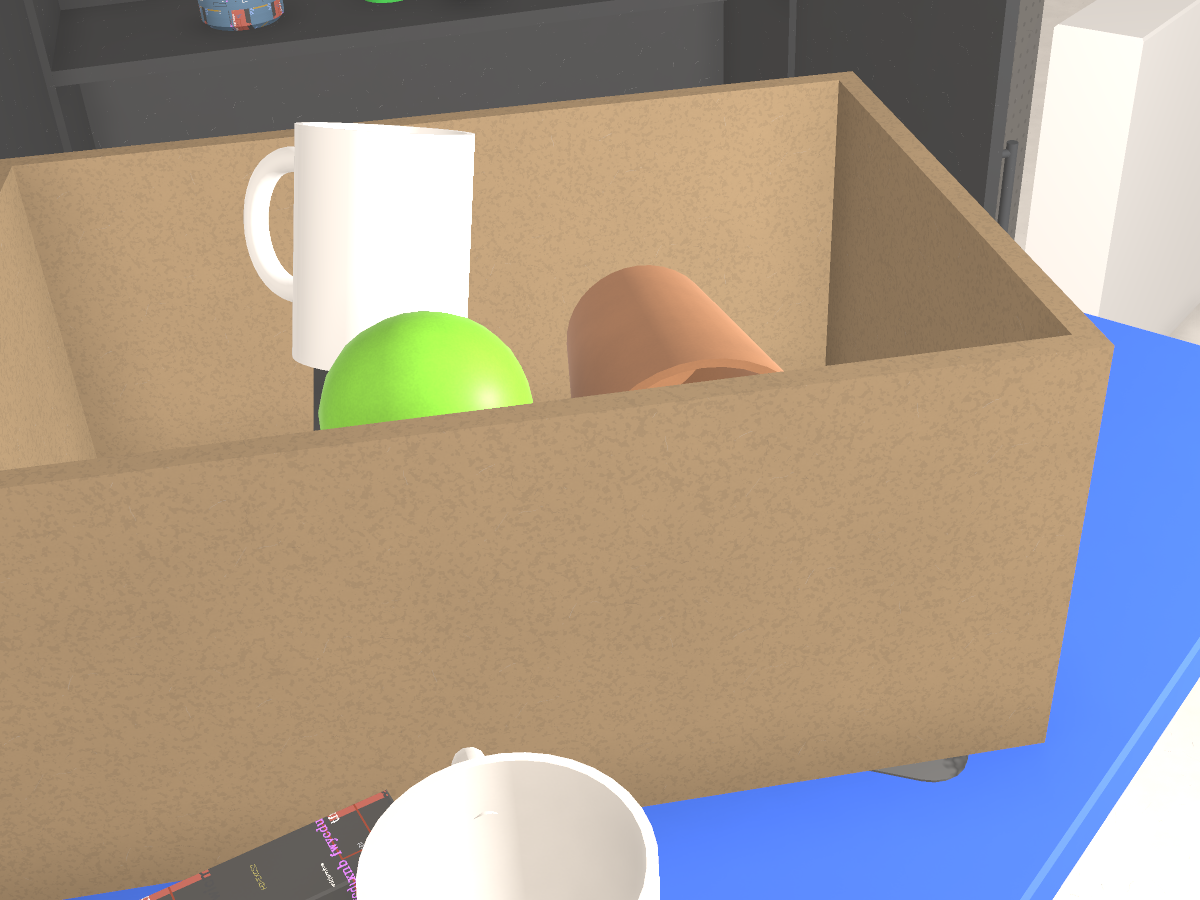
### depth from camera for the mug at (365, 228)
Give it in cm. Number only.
52.2

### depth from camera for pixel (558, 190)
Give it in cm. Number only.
65.3

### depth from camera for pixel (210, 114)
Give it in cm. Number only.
174.1

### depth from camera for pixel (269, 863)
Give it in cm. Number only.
41.7

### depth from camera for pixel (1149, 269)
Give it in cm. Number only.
234.6

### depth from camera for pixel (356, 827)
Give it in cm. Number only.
42.7

